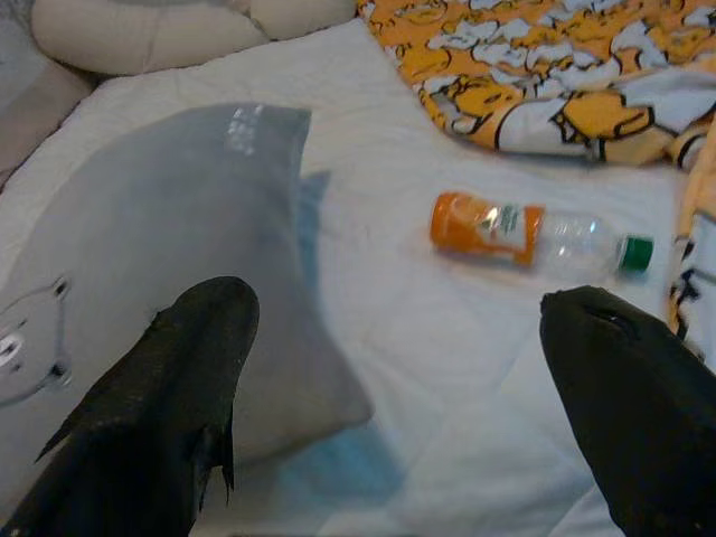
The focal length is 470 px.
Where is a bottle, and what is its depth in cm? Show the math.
Pixel: (575, 246)
Edges: (433, 212), (648, 263)
Apparent size = √((648 - 433)² + (263 - 212)²) = 221 px
Real size ≈ 18.0 cm
Depth = focal length × real size / apparent size = 470 × 18.0 / 221 = 38.3 cm
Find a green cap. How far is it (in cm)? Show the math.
Pixel: (640, 246)
Edges: (634, 271), (639, 237)
Apparent size = √((639 - 634)² + (271 - 237)²) = 34 px
Real size ≈ 2.8 cm
Depth = focal length × real size / apparent size = 470 × 2.8 / 34 = 38.7 cm
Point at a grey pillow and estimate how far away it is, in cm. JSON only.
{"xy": [185, 201], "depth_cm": 31.8}
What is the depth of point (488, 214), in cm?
40.8
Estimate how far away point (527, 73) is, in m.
0.708
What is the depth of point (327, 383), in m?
0.256
